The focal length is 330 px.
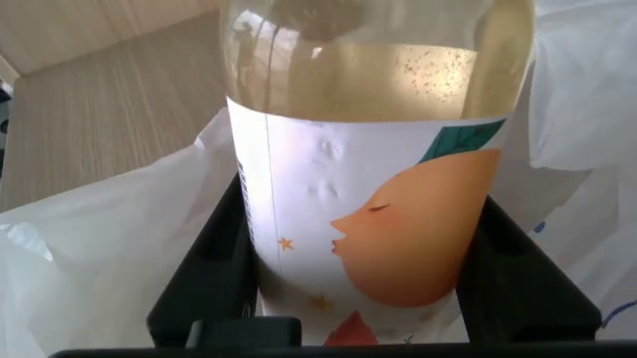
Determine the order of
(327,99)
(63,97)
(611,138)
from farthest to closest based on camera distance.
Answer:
(63,97) → (611,138) → (327,99)

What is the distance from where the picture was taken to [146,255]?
0.579ft

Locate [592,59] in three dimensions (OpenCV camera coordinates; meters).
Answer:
(0.142, -0.061, 0.168)

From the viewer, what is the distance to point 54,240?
0.477ft

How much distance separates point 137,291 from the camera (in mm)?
173

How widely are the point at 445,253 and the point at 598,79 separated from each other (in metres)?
0.156

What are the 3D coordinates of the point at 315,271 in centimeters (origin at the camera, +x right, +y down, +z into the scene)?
(-0.1, 2.2, 7.7)

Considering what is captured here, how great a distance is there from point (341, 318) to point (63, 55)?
477 mm

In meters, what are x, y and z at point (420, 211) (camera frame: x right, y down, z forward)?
(0.021, 0.007, 0.067)

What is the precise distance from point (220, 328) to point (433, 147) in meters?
0.054

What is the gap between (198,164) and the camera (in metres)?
0.215

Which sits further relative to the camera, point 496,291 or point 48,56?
point 48,56

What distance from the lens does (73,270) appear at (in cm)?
14.7

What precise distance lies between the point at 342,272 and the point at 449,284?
3.3 cm

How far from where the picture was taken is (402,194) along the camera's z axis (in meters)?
0.064

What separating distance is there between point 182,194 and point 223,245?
0.418 ft

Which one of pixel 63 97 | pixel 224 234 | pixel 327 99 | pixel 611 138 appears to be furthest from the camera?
pixel 63 97

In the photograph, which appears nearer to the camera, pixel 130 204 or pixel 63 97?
pixel 130 204

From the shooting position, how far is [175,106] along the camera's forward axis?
0.328 m

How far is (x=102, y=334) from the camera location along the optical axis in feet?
0.496

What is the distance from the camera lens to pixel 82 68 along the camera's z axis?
15.31 inches

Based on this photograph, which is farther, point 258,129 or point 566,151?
point 566,151

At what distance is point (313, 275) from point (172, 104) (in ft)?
1.010
